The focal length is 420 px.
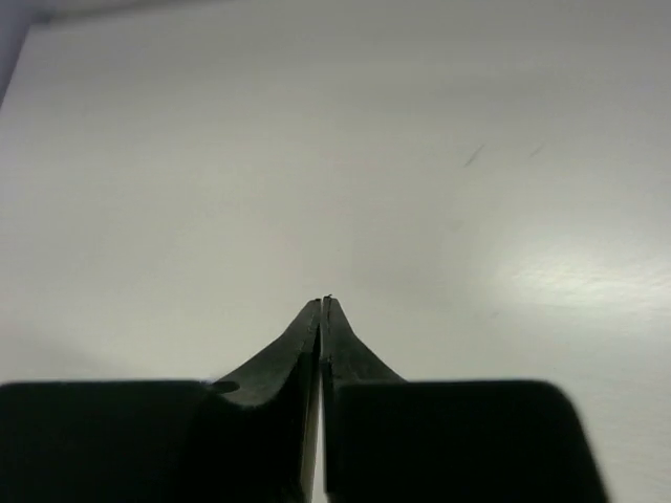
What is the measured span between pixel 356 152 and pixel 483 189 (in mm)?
108

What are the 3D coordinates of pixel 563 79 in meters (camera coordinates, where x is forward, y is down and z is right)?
(0.299, -0.128, 0.165)

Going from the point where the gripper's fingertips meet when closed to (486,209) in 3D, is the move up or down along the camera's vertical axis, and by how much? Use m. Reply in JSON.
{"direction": "up", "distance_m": 0.052}

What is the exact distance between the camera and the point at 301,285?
33.4 centimetres

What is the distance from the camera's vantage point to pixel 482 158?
30.6cm

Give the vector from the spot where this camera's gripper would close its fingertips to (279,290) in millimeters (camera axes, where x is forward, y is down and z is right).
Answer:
(191, 10, -42)

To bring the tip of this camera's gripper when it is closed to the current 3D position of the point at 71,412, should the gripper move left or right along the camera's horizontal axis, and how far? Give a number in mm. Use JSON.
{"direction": "left", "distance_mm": 16}

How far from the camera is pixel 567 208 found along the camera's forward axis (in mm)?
277

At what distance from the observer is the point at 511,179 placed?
0.967ft

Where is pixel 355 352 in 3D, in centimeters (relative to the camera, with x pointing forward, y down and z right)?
(9.8, 2.3, 0.4)

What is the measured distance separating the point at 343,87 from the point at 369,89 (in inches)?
1.01

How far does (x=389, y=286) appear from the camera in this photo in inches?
12.12

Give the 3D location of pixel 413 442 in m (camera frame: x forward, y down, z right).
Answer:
(0.031, 0.014, 0.006)

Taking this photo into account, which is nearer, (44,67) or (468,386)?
(468,386)

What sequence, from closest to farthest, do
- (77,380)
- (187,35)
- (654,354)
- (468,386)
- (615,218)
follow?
(468,386) → (654,354) → (615,218) → (77,380) → (187,35)

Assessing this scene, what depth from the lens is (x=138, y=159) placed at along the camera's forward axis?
44.2 cm

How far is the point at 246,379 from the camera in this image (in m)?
0.080

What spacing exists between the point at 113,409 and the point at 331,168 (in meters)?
0.330

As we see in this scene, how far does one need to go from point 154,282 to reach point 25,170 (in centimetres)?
28.4

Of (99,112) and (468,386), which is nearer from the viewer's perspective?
(468,386)

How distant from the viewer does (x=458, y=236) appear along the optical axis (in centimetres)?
29.9

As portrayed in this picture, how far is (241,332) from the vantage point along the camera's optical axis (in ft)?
1.127

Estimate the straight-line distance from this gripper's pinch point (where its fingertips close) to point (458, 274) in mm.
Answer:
170

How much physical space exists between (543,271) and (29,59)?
70.5 cm

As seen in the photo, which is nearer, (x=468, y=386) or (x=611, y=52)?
(x=468, y=386)

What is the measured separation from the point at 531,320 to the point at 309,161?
215 mm

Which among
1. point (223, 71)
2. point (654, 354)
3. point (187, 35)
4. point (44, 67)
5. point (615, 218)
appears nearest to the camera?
point (654, 354)
